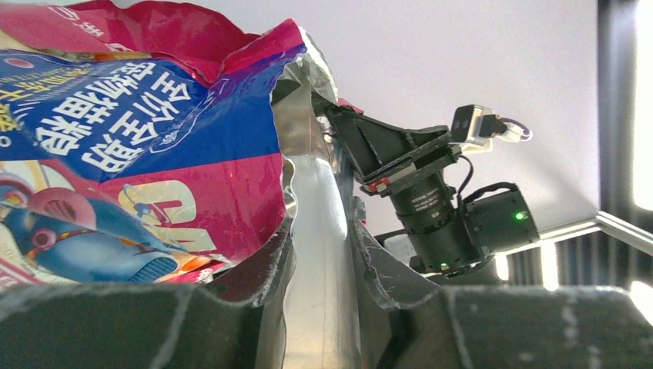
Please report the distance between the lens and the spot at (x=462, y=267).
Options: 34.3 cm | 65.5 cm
34.3 cm
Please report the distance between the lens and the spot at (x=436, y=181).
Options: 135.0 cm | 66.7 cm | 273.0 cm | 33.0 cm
33.0 cm
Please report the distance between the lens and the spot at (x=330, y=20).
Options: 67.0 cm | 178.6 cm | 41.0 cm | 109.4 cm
67.0 cm
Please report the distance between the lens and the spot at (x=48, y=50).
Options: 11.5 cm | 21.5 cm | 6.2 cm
21.5 cm
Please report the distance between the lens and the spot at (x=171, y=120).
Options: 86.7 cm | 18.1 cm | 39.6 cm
18.1 cm
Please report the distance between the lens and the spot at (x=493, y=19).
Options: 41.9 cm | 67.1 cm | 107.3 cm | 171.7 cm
67.1 cm
